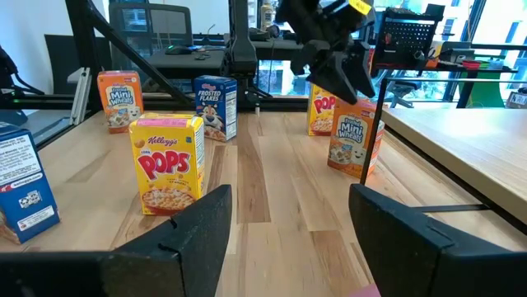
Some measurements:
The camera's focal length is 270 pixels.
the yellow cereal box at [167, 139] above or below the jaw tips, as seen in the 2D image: above
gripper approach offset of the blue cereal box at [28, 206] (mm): 150
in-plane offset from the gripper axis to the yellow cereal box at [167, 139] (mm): left: 124, down: 39
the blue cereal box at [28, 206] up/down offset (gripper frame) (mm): down: 104
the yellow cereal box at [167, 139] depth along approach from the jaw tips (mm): 187
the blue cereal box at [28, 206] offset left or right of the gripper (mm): left: 271
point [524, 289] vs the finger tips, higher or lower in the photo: lower
